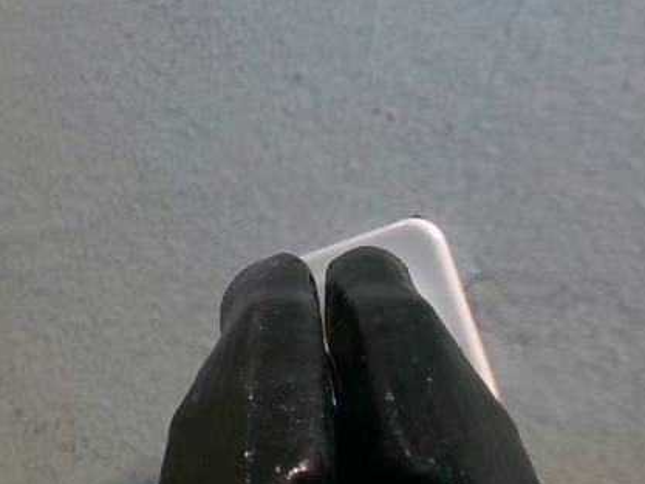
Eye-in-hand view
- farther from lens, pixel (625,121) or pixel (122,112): pixel (122,112)
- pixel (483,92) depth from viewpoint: 5.2 inches
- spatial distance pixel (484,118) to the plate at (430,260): 1.2 inches
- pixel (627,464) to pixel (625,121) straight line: 2.4 inches
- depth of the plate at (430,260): 5.0 inches
